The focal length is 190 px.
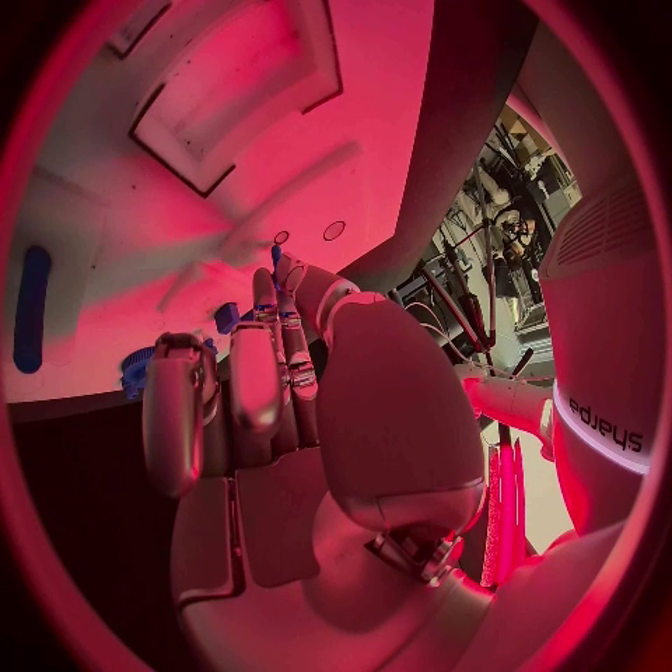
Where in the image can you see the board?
(140, 223)

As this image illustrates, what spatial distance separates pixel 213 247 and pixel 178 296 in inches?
1.77

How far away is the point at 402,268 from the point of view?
0.461 metres

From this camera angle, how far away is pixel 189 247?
9.6cm

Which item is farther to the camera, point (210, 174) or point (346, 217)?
point (346, 217)

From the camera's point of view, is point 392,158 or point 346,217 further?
point 346,217

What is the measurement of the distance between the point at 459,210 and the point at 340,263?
3.162 metres

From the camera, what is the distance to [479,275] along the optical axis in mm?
2426

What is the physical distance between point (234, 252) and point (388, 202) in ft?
0.495

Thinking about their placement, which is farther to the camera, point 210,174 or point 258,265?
point 258,265

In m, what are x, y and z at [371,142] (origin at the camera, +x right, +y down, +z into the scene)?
(0.027, -0.102, 0.098)

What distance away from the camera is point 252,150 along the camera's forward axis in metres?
0.071

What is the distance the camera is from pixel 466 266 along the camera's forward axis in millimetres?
1243

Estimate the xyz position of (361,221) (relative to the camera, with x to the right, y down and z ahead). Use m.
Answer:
(0.031, -0.091, 0.176)

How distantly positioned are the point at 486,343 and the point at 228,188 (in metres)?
0.824

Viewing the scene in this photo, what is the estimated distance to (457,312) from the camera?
0.564 metres

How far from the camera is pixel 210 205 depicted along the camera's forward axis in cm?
8.3

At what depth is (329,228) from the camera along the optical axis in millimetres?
156
